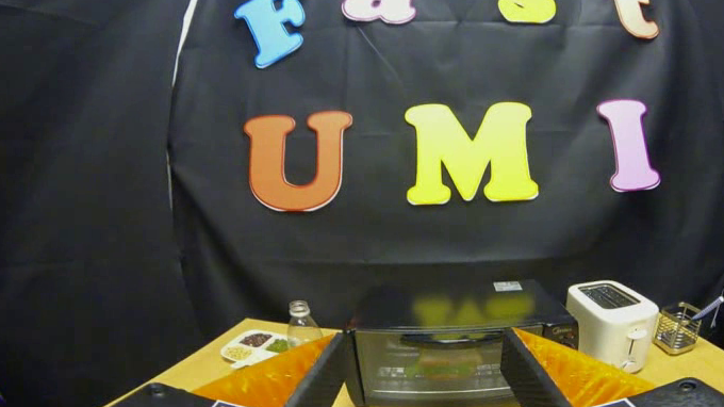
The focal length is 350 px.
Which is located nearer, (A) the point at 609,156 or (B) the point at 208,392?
(B) the point at 208,392

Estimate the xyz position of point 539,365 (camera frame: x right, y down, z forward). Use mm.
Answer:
(59, 67, 96)

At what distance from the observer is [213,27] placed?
916mm

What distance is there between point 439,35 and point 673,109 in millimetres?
733

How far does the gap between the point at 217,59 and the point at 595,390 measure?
3.755 ft

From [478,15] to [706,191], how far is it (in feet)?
3.000

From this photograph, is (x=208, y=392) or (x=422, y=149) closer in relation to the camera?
(x=208, y=392)

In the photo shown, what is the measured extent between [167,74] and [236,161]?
0.384 meters

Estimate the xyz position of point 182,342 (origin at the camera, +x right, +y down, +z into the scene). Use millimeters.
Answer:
(-545, 454, 819)

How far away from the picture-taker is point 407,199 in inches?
33.31

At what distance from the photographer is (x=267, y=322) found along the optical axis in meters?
0.841

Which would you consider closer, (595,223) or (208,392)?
(208,392)

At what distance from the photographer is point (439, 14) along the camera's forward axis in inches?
33.06

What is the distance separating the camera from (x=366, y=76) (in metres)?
0.877

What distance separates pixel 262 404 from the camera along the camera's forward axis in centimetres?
8.6

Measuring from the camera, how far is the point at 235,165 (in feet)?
2.957

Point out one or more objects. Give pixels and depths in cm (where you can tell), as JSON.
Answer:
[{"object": "small wire basket", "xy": [677, 328]}, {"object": "oven", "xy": [447, 347], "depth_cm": 40.3}, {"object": "white toaster", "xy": [611, 321], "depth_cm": 38.2}, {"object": "clear bottle", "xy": [301, 321]}]

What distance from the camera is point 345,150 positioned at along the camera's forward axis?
0.878 metres
